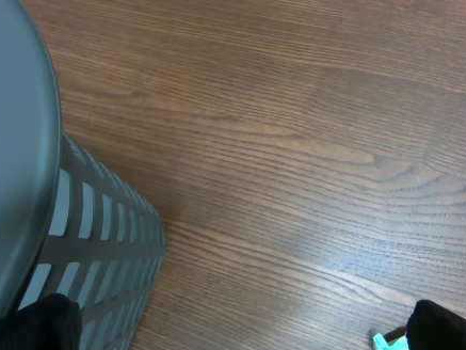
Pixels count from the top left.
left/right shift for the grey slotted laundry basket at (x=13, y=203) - 5.4 centimeters left.
